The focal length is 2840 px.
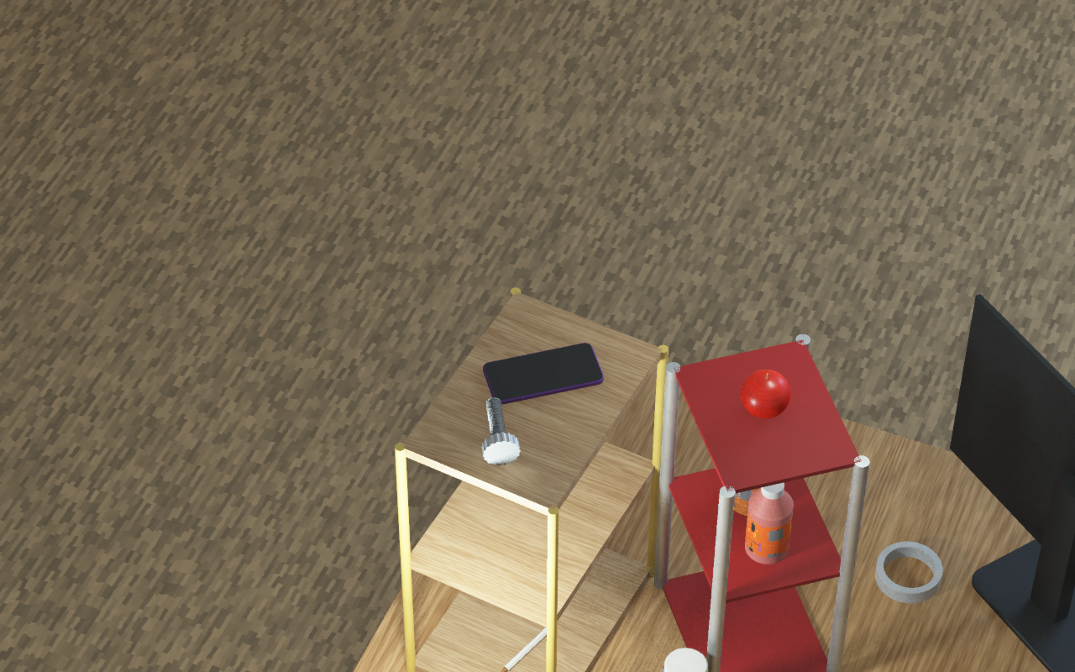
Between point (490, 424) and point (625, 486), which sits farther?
point (625, 486)

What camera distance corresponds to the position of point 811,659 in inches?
159.10

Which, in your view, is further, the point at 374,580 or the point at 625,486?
the point at 374,580

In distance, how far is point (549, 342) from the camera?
3.80 meters

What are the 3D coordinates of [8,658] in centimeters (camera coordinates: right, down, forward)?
(-94.1, 57.5, 505.6)

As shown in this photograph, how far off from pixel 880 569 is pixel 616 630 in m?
0.40

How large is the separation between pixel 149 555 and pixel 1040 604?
1.82 meters

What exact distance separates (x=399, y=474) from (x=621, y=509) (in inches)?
14.33

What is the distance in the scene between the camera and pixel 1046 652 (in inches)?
159.38

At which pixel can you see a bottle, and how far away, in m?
(768, 524), 3.801 m

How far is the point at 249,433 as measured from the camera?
213.21 inches

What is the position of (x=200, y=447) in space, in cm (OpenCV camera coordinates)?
(-64.0, 21.1, 539.2)

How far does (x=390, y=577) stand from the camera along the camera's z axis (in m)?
5.18

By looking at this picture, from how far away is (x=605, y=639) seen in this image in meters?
4.06

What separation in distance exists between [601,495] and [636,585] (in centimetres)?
24.4

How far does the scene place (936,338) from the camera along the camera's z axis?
5.59 meters

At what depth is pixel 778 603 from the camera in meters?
4.11

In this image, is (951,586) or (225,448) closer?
(951,586)
